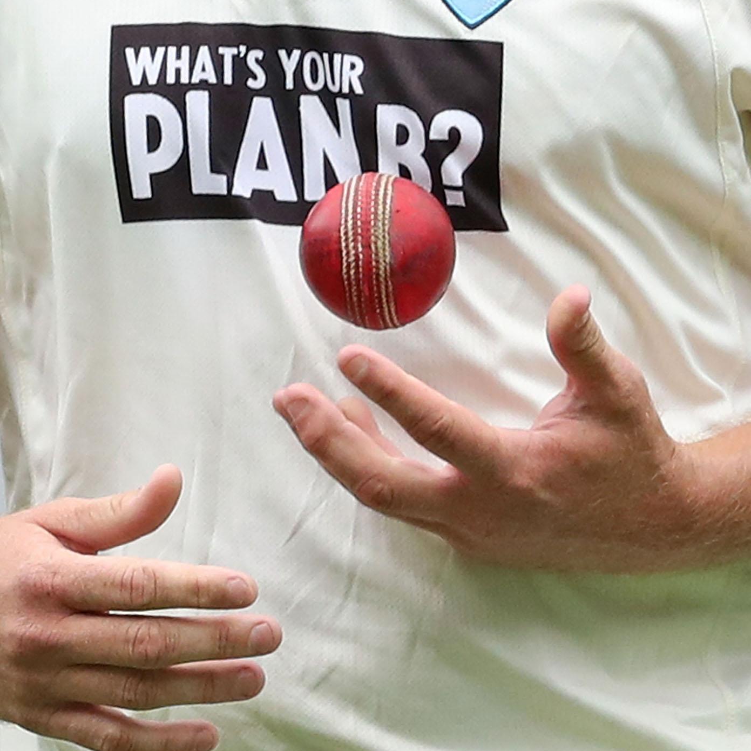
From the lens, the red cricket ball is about forty-five inches away.
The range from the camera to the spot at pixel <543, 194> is forty-seven inches.
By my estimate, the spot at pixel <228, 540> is forty-eight inches from the camera.
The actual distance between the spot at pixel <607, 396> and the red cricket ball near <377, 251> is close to five inches.
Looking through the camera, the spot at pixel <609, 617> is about forty-eight inches away.
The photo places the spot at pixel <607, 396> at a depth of forty-three inches.
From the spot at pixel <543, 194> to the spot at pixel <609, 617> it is eight inches.
